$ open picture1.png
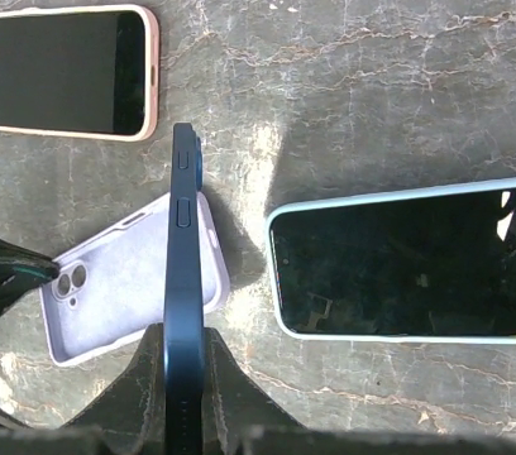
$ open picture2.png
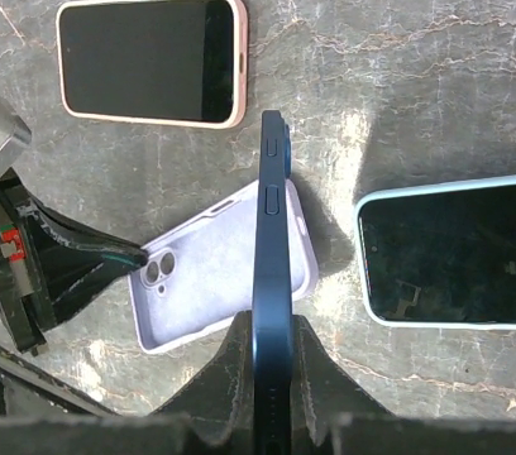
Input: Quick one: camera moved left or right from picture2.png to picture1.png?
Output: Right.
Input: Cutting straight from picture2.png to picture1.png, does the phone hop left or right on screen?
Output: Left.
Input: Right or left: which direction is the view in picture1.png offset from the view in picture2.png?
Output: Right.
